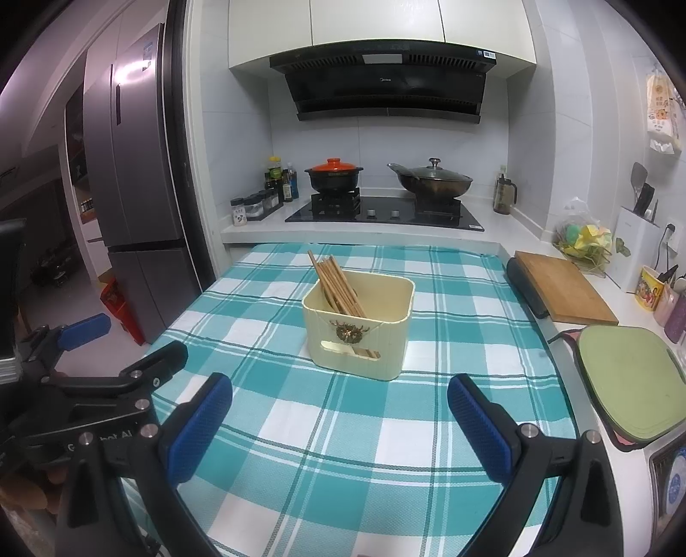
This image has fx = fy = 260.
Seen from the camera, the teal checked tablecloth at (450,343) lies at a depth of 0.46 m.
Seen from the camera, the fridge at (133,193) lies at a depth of 0.88 m.
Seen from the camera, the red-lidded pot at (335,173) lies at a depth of 0.97 m.
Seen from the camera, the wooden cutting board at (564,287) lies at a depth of 0.45 m.
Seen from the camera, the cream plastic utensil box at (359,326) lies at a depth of 0.36 m.
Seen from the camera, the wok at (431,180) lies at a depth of 0.84 m.
